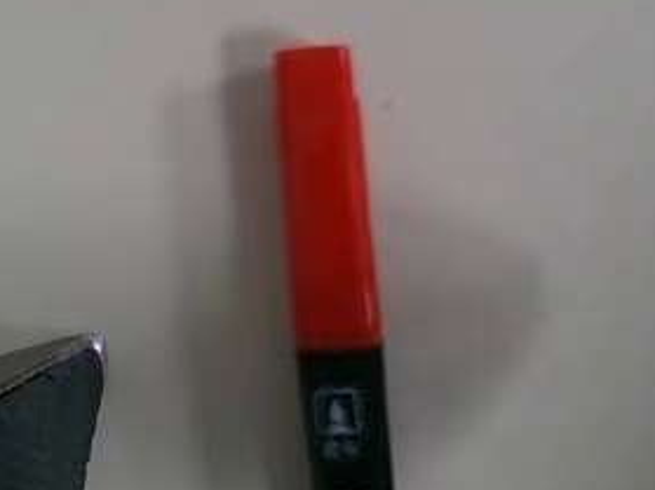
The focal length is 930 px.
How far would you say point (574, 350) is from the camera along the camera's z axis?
0.403 ft

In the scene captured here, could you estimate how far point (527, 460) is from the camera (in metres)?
0.121

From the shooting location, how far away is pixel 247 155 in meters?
0.111

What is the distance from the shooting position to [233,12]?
0.362ft

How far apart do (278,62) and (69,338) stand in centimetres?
4.0

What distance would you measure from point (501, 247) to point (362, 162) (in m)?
0.023

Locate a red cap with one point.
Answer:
[329, 209]

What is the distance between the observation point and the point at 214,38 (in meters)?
0.110

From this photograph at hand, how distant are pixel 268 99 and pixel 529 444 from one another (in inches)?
2.22

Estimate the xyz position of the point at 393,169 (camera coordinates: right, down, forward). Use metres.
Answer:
(0.008, -0.009, 0.116)

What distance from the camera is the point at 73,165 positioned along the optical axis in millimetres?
105

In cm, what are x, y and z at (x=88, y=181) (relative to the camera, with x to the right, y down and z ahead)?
(-2.7, -0.7, 10.5)

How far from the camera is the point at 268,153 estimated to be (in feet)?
0.367

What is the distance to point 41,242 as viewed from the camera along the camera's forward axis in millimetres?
103
